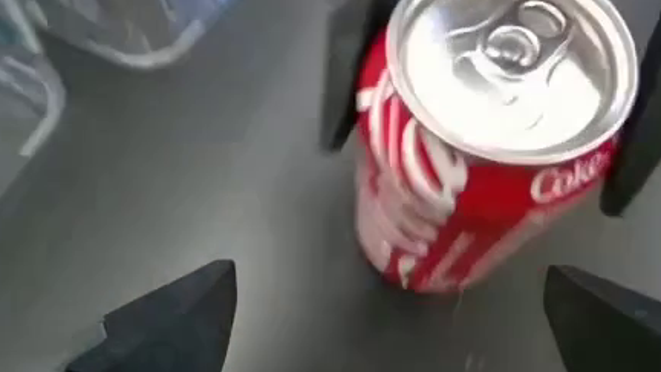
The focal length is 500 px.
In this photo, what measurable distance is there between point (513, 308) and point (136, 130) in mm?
197

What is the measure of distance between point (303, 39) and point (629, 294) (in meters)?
0.224

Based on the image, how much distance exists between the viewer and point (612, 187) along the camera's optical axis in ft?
0.377

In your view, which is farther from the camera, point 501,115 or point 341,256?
point 341,256

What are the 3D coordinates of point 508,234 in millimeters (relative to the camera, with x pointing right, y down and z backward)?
(44, 12, -121)

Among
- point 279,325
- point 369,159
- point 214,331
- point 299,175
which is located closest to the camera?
point 214,331

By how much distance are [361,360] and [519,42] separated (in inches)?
5.80

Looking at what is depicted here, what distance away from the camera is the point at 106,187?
23.3cm

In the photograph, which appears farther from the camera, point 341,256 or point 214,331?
point 341,256

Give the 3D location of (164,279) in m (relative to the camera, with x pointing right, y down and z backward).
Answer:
(-0.072, 0.041, -0.217)

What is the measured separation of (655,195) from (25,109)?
1.044ft

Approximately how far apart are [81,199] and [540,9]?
8.06 inches

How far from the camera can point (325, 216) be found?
234 millimetres

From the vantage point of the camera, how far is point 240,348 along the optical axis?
207mm

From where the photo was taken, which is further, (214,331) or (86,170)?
(86,170)

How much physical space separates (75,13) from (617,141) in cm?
25.6

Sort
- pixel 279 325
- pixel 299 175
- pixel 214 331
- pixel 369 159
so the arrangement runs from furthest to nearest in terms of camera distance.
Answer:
pixel 299 175 > pixel 279 325 > pixel 369 159 > pixel 214 331

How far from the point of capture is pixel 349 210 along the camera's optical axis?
235 millimetres

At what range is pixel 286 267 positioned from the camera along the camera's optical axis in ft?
0.730

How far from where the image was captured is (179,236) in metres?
0.225

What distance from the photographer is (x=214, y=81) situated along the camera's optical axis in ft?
0.853

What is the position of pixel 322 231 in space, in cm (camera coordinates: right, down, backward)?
(-0.4, 2.1, -23.0)

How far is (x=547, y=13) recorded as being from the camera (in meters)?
0.111
